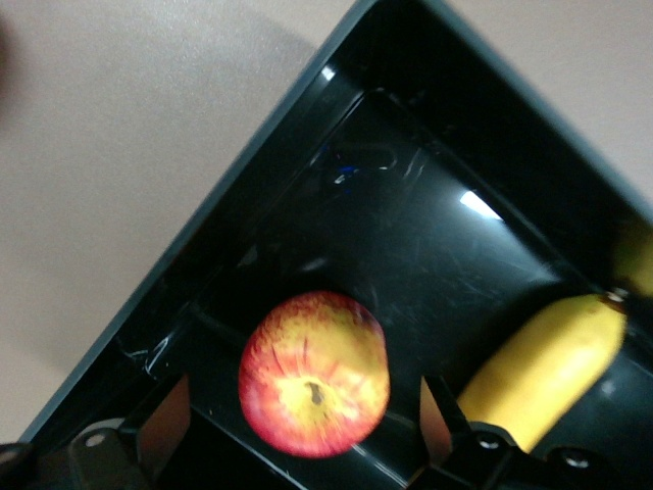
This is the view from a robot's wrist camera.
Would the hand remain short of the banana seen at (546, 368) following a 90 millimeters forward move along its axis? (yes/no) No.
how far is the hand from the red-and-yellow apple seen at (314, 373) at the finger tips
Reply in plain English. 11 millimeters, roughly.
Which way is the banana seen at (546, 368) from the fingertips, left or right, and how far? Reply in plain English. About 121 millimeters right.
